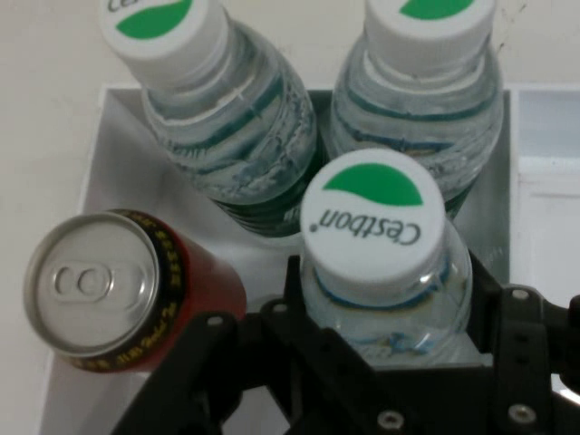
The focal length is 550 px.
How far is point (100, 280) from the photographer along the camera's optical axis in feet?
0.669

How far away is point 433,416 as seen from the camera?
10.3 centimetres

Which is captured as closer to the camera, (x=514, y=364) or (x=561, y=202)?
(x=514, y=364)

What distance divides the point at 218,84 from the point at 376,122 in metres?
0.053

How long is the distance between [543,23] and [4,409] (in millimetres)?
387

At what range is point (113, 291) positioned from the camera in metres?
0.202

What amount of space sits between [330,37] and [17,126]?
0.213 meters

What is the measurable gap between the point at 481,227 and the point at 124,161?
0.620ft

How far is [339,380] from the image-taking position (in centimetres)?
10.3

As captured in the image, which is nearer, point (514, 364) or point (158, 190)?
point (514, 364)

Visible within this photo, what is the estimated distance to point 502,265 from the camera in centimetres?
23.1

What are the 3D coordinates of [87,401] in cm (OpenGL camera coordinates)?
(-9.8, -8.9, -26.8)

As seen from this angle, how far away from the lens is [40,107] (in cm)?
36.7

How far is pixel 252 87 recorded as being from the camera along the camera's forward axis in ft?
0.560

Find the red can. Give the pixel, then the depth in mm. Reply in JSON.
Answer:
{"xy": [118, 294], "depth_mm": 201}

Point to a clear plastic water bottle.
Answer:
(381, 263)

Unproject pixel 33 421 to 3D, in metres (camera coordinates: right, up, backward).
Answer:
(-0.146, -0.116, -0.313)

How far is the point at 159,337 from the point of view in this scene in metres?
0.204

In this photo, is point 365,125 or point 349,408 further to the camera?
point 365,125
